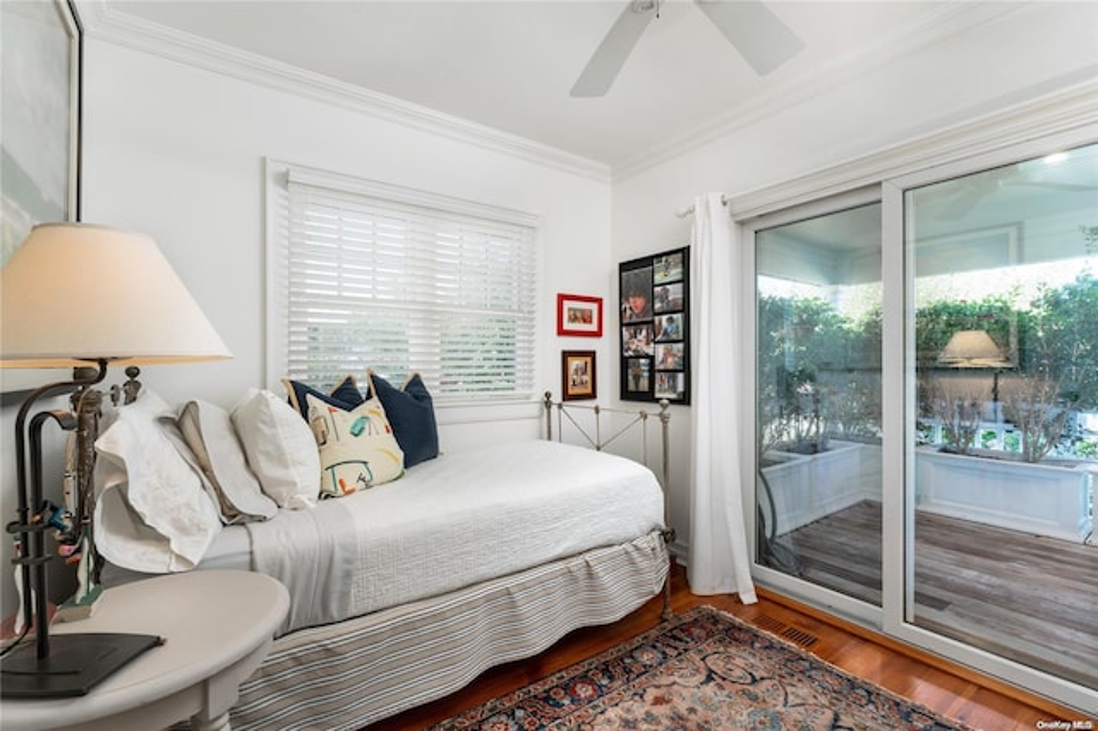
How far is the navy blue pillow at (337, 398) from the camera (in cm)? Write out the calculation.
Edges: (288, 401), (364, 397)
Physical size ~ 35.0 cm
Apparent size = sqrt((364 - 288)**2 + (401 - 397)**2) = 76 px
Focal length ~ 500 px
Depth = focal length * physical size / apparent size = 500 * 35.0 / 76 = 230.3 cm
